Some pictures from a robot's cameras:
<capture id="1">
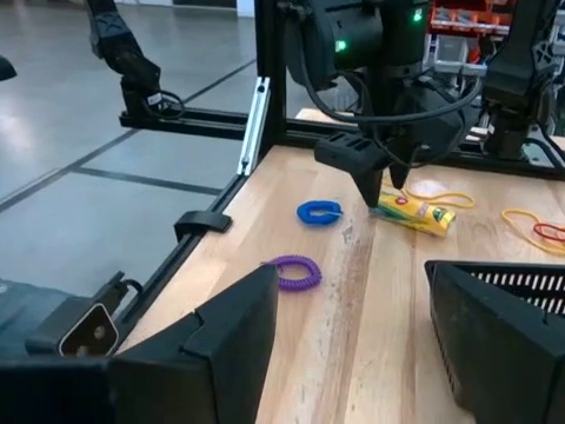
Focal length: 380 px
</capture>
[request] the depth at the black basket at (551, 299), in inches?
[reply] 12.1 inches
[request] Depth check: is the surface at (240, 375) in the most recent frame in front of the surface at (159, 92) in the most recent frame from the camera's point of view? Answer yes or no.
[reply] yes
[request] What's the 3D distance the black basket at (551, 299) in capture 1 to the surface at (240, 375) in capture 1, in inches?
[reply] 13.3 inches
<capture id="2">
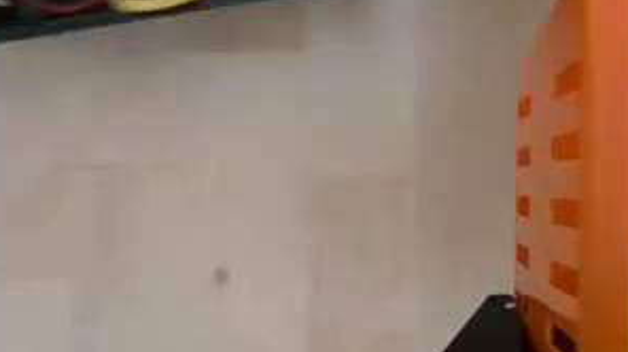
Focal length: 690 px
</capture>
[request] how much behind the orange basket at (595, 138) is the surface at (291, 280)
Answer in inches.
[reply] 9.3 inches
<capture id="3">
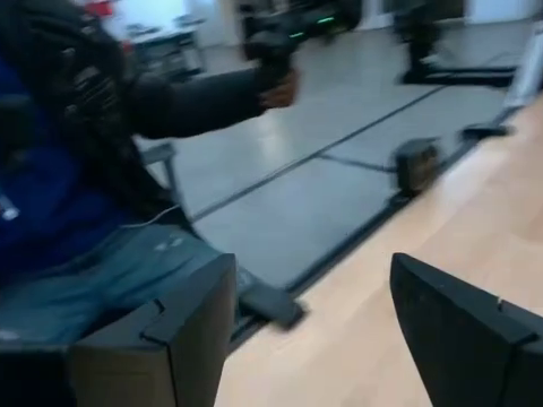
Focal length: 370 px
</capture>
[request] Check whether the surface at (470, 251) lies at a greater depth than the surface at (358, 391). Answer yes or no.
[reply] yes
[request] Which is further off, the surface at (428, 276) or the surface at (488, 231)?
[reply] the surface at (488, 231)
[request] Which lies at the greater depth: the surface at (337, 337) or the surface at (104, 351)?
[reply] the surface at (337, 337)
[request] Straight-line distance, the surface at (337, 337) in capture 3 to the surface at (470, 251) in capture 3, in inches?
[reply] 5.5 inches
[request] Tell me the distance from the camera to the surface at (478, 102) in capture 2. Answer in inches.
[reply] 11.5 inches
